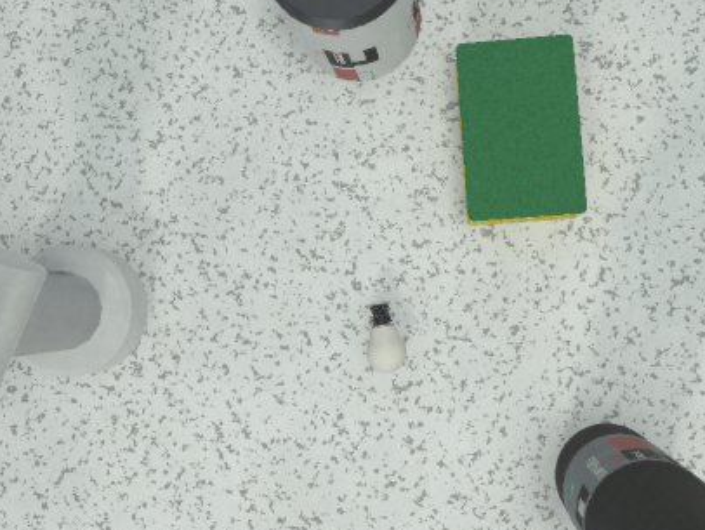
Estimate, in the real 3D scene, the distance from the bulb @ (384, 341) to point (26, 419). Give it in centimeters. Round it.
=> 22cm
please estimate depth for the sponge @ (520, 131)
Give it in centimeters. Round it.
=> 48cm
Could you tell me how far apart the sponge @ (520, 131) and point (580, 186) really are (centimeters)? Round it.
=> 4cm
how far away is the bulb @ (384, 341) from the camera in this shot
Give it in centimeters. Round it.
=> 50cm
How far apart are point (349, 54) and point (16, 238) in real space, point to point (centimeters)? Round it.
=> 24cm
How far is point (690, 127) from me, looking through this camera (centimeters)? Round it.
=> 51cm
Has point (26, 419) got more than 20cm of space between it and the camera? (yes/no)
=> yes
